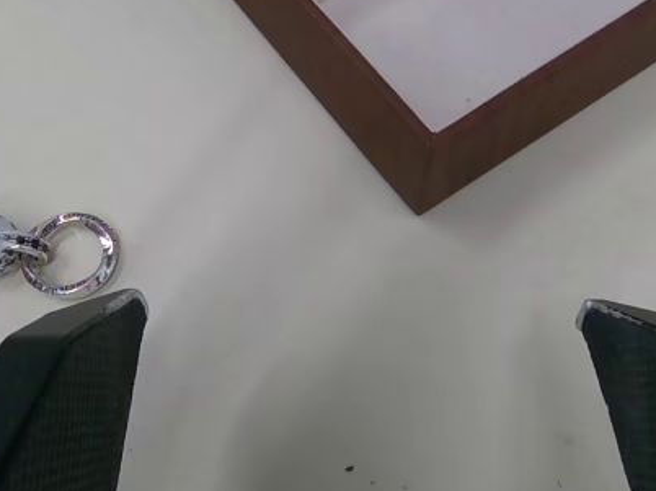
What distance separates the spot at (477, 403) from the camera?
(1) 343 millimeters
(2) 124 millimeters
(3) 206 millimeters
(2) 124 millimeters

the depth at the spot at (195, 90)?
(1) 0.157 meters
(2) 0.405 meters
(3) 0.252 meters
(1) 0.157 meters

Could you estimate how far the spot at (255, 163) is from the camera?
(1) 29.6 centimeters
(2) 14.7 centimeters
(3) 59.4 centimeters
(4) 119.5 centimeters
(2) 14.7 centimeters

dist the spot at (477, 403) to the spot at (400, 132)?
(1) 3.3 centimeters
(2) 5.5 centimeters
(2) 5.5 centimeters

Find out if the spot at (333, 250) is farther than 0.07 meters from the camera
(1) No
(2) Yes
(2) Yes

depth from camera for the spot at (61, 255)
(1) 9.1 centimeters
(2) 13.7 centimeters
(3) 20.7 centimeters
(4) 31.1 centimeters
(2) 13.7 centimeters

